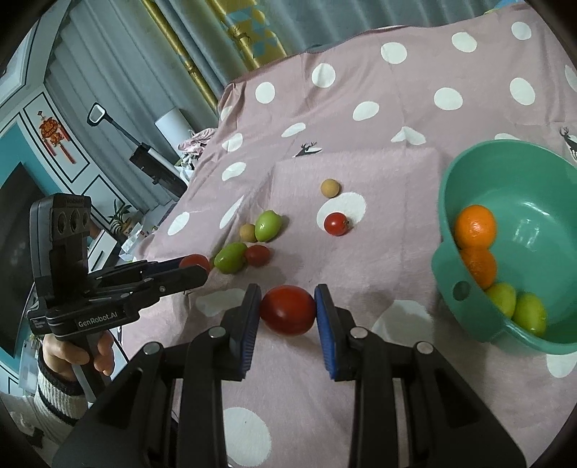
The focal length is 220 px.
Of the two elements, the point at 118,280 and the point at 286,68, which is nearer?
the point at 118,280

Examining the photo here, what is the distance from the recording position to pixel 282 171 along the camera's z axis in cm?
37.6

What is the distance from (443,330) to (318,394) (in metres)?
0.10

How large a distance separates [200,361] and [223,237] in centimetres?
26.8

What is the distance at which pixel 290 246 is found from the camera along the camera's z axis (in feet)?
0.94

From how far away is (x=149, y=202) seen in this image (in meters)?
2.01

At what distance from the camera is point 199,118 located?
1133mm

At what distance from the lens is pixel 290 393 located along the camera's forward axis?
0.15m

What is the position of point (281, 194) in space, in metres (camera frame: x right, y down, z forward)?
(-0.014, -0.066, 0.356)

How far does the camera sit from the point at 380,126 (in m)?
0.37

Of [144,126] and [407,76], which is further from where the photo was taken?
[144,126]

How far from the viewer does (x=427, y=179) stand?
0.21 metres

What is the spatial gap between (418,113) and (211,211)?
18.82 inches

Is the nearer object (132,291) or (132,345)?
(132,291)

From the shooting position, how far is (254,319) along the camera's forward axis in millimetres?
96

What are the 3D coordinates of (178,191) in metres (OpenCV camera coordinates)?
(-0.793, -0.307, 1.412)

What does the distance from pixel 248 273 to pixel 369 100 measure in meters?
0.47

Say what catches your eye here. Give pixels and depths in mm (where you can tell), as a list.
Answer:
- black stand [151, 162]: 1184 mm
- green bowl [541, 173]
